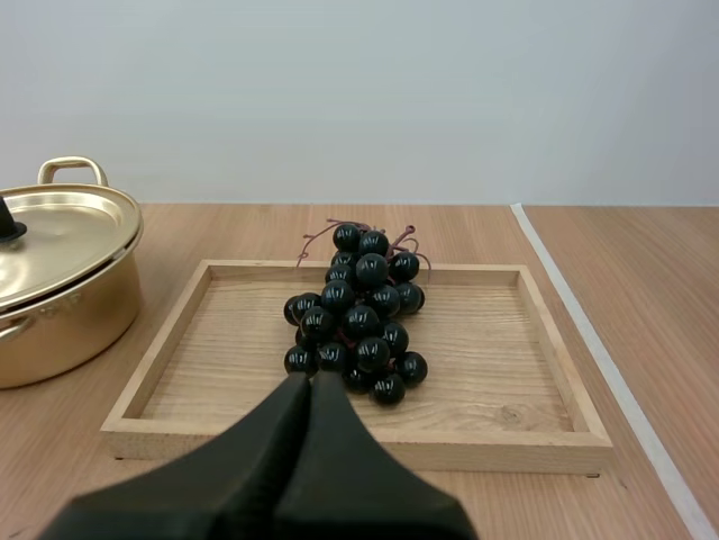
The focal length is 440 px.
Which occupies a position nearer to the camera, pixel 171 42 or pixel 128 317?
pixel 128 317

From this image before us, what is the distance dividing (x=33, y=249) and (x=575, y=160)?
0.47 metres

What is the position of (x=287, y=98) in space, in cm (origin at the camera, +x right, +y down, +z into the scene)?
(-7.2, -16.8, 41.4)

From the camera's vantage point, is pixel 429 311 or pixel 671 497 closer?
pixel 671 497

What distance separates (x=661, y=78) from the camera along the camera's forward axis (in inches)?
15.51

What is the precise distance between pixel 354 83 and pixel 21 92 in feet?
1.06

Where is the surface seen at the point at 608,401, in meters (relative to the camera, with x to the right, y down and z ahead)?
(0.150, 0.077, 0.263)

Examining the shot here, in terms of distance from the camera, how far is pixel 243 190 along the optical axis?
473mm

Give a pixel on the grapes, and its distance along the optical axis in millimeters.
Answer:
(358, 315), 250 millimeters

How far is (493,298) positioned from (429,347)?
7.4 cm

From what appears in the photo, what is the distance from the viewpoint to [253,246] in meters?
0.41

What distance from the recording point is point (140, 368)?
25.6cm

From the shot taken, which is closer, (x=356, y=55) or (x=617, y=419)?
(x=617, y=419)

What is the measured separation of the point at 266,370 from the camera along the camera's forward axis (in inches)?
10.81

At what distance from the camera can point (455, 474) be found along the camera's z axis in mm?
226

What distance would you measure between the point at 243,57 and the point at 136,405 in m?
0.31

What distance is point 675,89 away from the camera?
399mm

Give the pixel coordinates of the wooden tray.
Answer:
(494, 371)

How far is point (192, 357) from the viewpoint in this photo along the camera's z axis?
28.4cm
